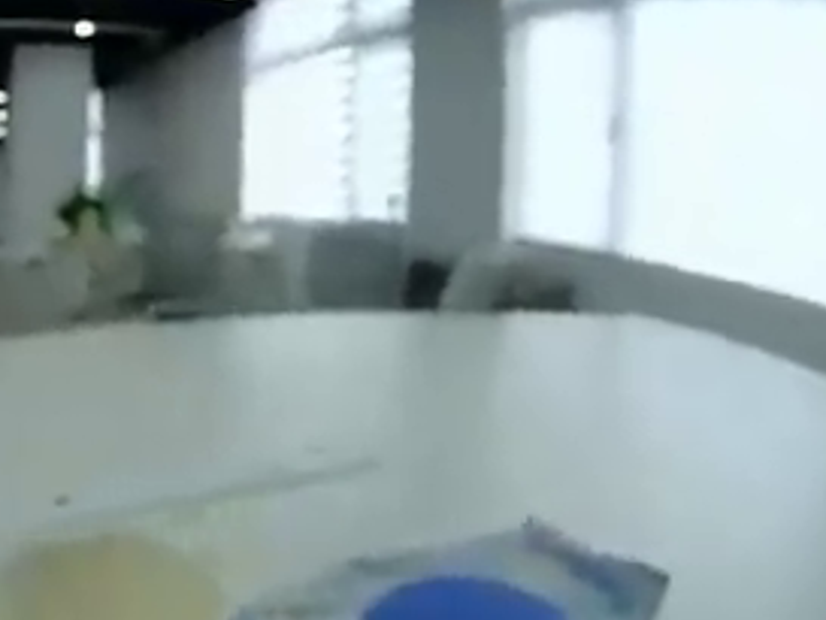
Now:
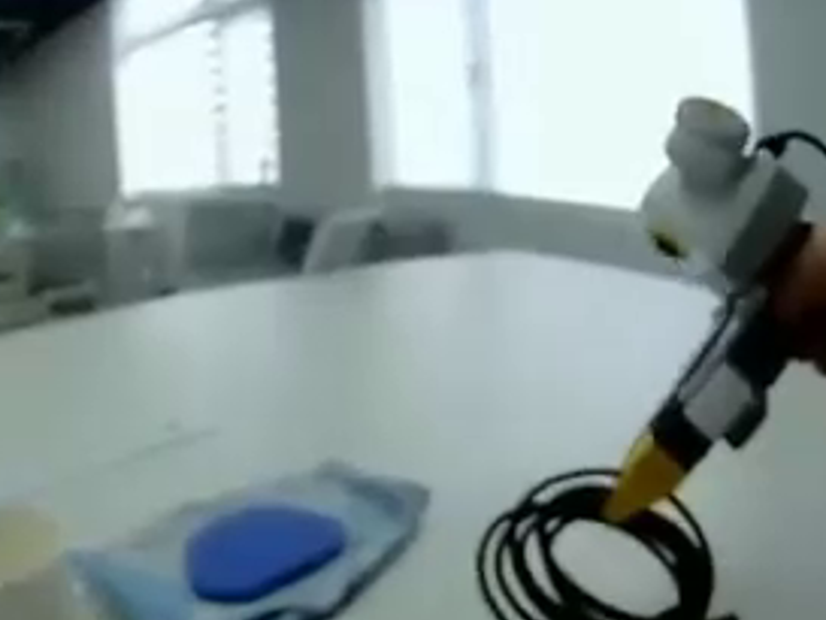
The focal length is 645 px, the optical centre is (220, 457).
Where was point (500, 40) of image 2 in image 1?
[644, 97]
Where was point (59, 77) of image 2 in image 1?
[187, 88]
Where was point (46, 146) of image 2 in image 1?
[169, 158]
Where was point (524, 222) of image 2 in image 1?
[656, 289]
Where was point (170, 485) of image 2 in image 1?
[324, 529]
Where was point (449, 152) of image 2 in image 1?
[583, 208]
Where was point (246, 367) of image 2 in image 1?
[398, 397]
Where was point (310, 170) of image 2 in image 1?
[439, 212]
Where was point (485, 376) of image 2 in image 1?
[663, 443]
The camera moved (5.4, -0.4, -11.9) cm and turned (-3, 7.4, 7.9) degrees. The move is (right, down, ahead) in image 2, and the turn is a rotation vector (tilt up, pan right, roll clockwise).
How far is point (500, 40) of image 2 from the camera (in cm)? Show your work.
In image 1: (644, 97)
Lens distortion: too large to triangulate
Estimated depth ≈ 197.7 cm
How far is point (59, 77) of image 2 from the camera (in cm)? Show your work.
In image 1: (187, 88)
Lens distortion: too large to triangulate
Estimated depth ≈ 465.9 cm
